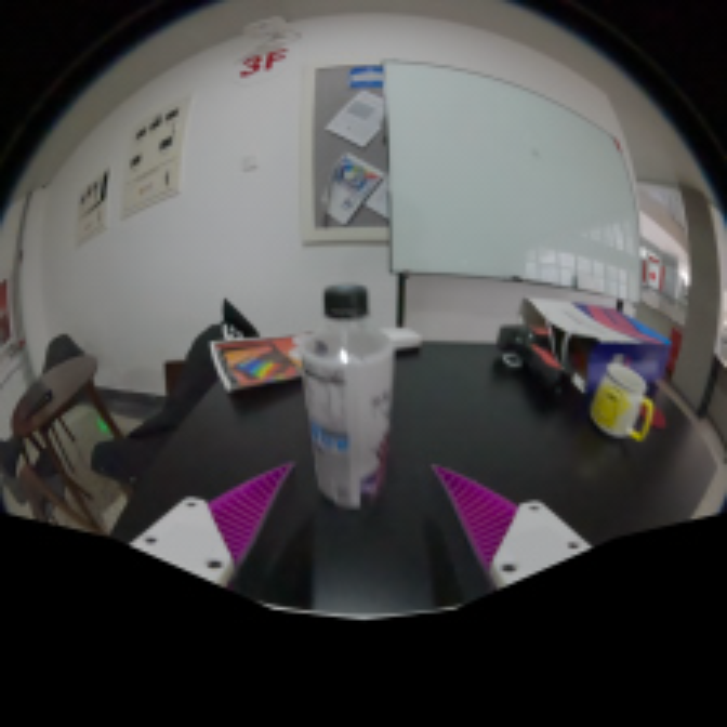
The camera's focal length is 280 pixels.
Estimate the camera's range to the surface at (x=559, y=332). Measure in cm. 47.8 cm.
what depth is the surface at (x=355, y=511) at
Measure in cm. 23.4 cm.
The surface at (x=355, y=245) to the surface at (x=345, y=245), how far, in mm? 44 mm.
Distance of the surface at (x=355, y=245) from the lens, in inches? 47.5 in.
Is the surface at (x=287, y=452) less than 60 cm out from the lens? Yes.
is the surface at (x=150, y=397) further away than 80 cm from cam Yes.
